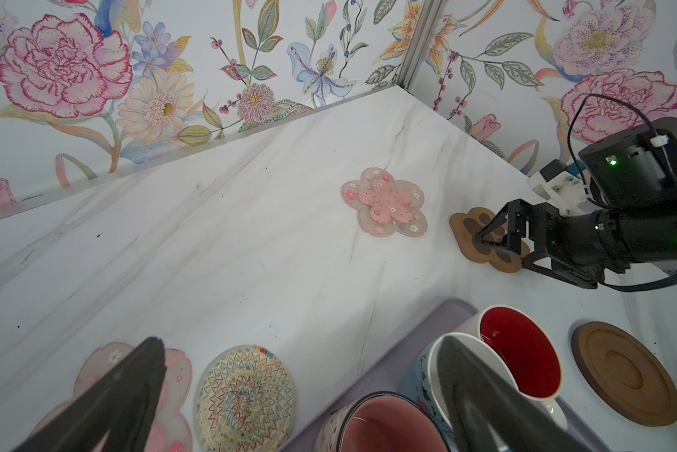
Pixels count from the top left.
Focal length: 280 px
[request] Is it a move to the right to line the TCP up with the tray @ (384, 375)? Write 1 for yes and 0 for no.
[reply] 1
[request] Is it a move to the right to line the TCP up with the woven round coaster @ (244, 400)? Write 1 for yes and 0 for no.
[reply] 0
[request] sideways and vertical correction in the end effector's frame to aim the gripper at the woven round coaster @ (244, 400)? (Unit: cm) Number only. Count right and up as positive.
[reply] [-5.9, -23.7]
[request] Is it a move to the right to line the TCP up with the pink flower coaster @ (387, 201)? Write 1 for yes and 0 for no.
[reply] 1
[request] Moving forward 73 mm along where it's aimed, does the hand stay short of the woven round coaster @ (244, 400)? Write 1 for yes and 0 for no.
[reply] 1
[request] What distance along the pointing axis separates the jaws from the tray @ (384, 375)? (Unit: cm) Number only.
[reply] 14.3
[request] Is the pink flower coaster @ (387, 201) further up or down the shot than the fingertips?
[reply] up
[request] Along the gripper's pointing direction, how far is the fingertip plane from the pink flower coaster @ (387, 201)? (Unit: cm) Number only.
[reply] 38.4
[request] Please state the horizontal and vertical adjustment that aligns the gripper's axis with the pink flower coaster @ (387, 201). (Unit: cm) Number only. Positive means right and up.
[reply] [16.0, -15.1]
